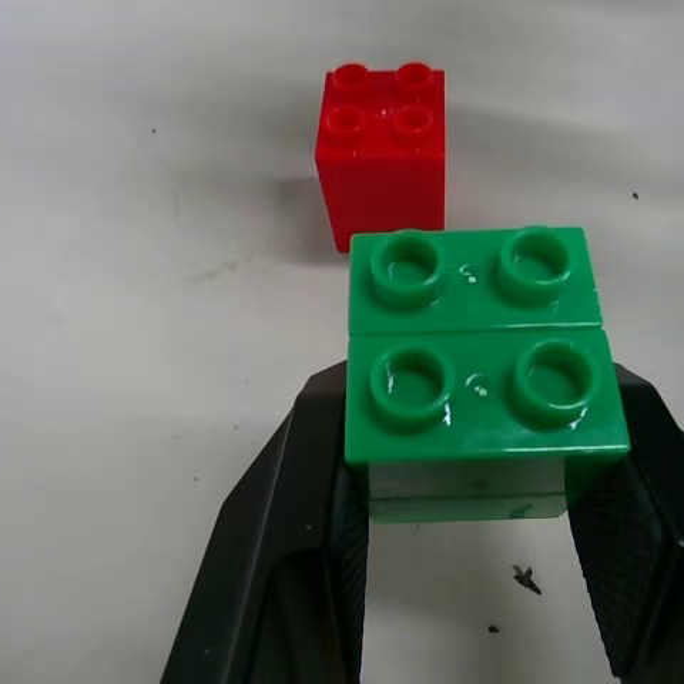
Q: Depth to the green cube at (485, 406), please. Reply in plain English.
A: The depth is 2.7 inches.
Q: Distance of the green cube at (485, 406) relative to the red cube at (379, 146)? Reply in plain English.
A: 3.2 inches or so.
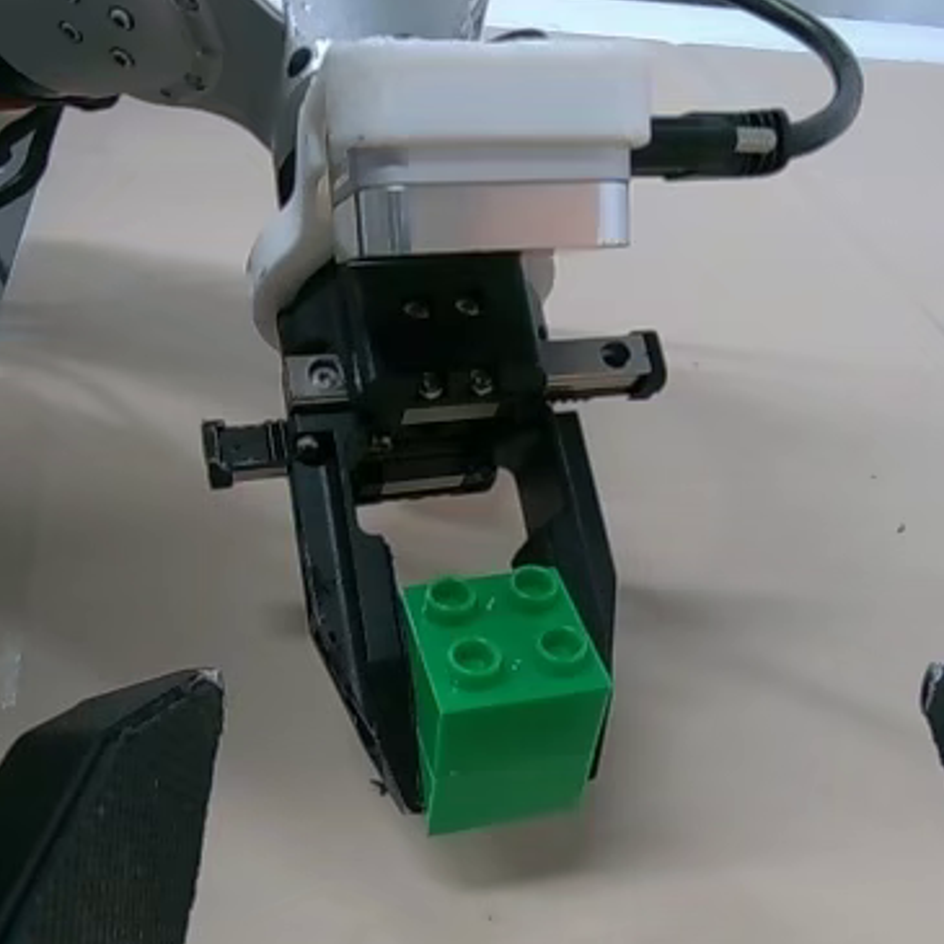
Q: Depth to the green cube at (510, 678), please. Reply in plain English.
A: The depth is 6.7 inches.
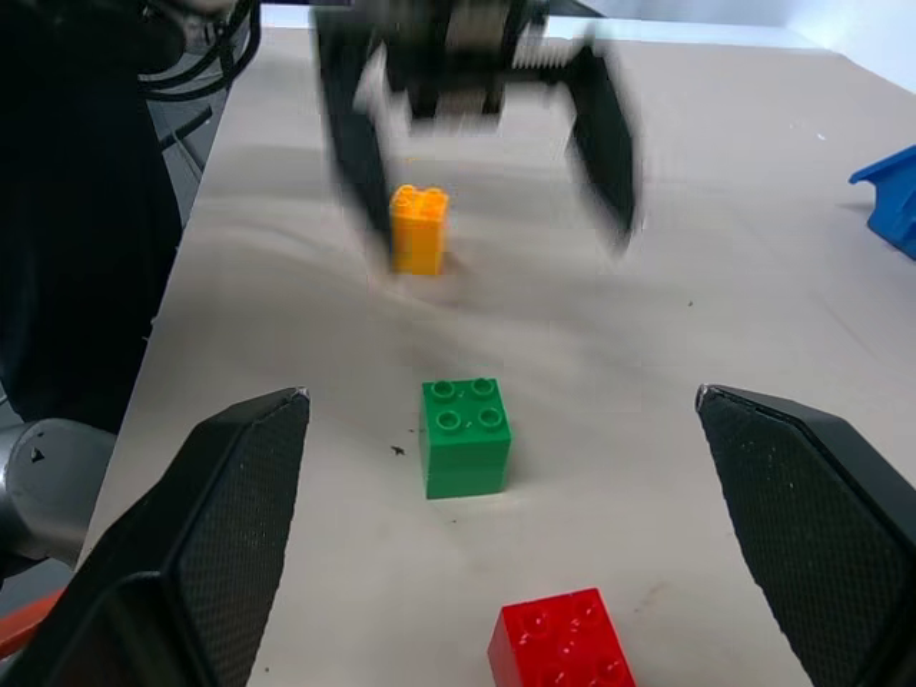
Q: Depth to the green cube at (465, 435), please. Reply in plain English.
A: The depth is 7.8 inches.
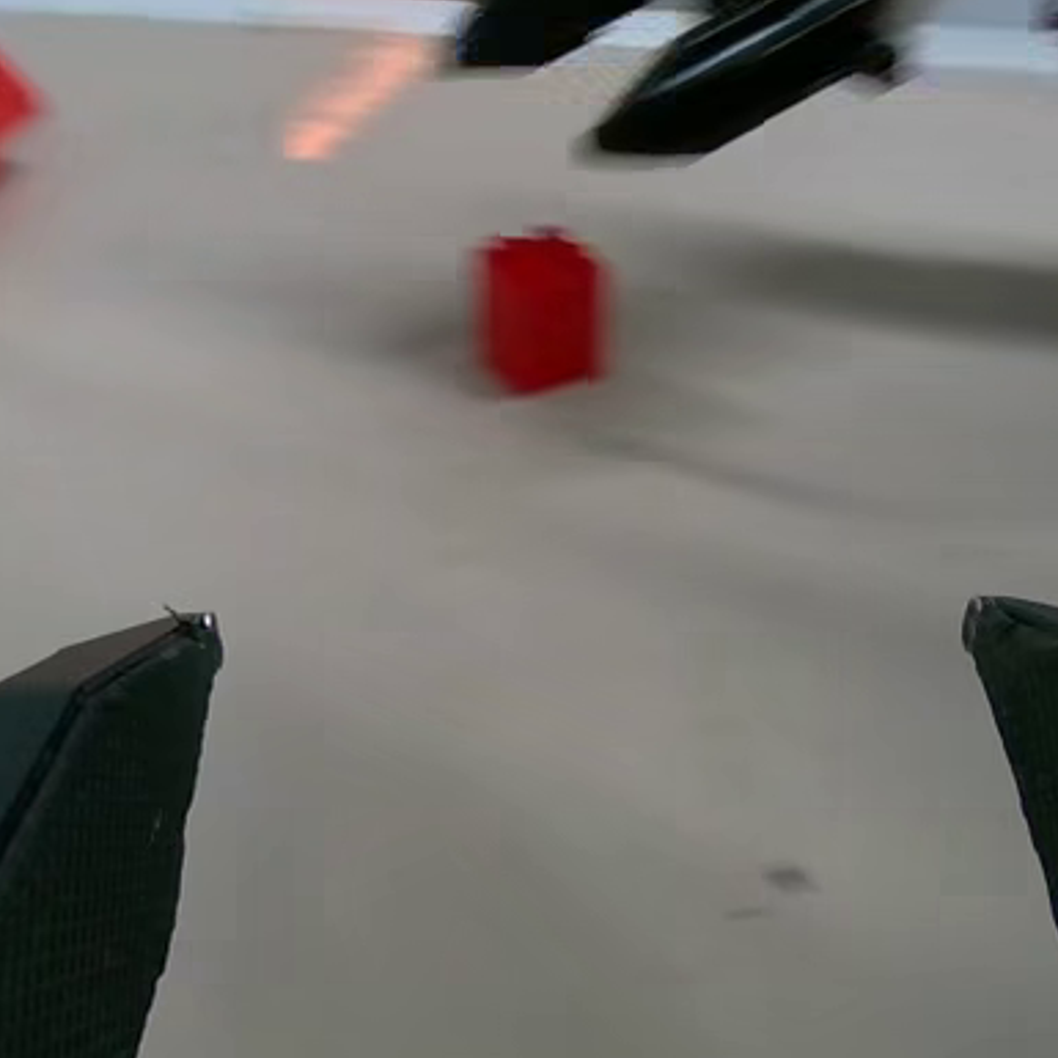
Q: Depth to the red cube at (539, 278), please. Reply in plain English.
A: The depth is 12.2 inches.
